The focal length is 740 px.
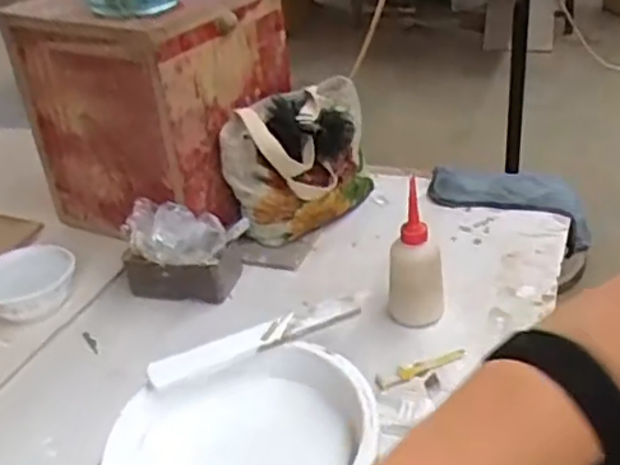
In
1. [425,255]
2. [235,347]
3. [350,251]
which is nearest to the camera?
[235,347]

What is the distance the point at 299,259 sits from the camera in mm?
980

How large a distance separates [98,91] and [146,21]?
5.19 inches

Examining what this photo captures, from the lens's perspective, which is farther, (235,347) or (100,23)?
(100,23)

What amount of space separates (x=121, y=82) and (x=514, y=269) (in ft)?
1.67

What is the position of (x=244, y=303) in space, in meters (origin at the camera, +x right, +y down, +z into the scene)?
(-0.078, 0.085, 0.898)

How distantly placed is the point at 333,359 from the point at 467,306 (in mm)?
234

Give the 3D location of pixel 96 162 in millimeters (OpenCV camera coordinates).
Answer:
(-269, -90, 960)

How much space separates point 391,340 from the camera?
2.673ft

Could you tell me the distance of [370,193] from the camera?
1085mm

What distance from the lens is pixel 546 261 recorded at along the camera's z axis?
35.45 inches

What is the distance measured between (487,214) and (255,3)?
1.375 ft

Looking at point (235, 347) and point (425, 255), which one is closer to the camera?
point (235, 347)

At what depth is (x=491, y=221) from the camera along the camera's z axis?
0.98 metres

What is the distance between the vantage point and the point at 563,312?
31.0 centimetres

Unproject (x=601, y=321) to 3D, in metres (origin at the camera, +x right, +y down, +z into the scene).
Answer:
(0.121, 0.037, 0.297)

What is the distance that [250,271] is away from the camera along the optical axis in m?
0.94

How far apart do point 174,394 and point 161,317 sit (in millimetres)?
242

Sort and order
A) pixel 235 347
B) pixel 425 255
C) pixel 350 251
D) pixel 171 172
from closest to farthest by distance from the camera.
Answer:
pixel 235 347, pixel 425 255, pixel 171 172, pixel 350 251

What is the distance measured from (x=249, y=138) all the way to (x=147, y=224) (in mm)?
166

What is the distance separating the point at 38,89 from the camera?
37.40 inches

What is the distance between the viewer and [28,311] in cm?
88.0

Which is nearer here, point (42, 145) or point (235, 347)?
point (235, 347)
